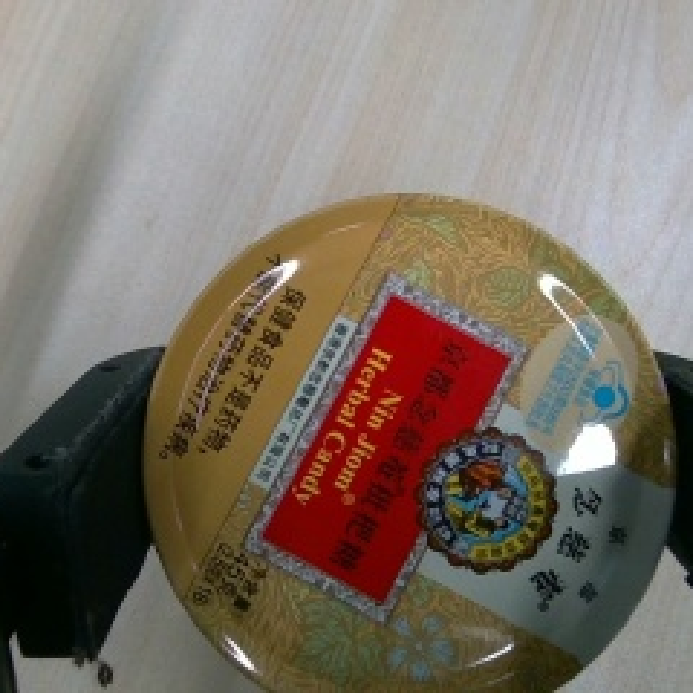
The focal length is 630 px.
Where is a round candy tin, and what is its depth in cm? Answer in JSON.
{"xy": [411, 466], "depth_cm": 7.7}
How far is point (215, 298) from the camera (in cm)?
7.9
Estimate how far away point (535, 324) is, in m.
0.077
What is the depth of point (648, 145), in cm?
14.3
